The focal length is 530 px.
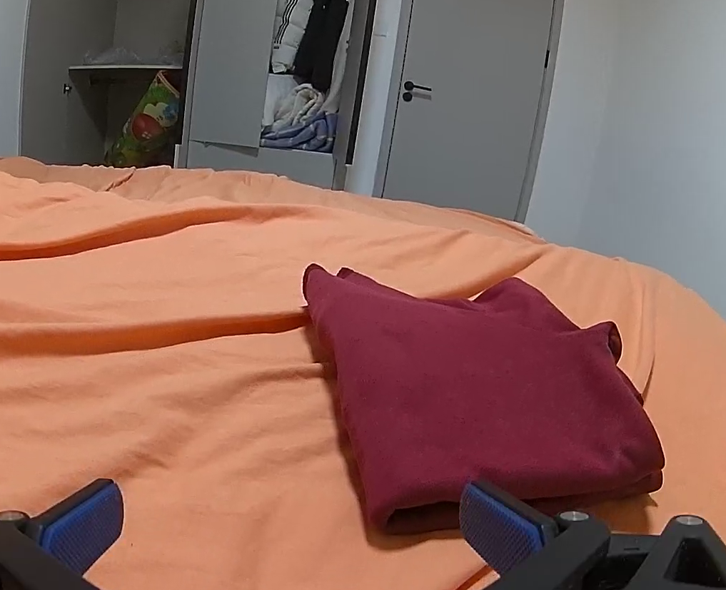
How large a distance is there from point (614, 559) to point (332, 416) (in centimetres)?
26.8

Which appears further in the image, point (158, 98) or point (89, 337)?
point (158, 98)

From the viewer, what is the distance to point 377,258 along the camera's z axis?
69.6cm

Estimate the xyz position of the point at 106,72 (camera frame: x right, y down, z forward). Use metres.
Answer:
(-1.577, -1.484, 2.909)

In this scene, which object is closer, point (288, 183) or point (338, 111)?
point (288, 183)

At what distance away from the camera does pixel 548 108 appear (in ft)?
9.210

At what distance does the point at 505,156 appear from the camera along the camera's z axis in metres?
2.905

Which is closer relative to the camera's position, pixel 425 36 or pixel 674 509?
pixel 674 509

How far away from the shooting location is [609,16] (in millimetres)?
2602

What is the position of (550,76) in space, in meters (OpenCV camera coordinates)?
(1.100, -1.271, 2.750)

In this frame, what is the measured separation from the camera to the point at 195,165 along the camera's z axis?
2.821 m

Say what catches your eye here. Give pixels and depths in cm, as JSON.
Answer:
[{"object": "bed", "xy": [2, 326], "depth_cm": 31.9}]

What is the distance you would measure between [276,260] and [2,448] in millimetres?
416

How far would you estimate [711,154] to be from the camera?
5.988 ft

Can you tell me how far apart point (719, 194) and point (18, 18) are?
333.6 cm

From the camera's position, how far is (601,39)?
2655mm

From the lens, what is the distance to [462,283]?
0.659m

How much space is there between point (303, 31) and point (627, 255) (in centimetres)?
209.8
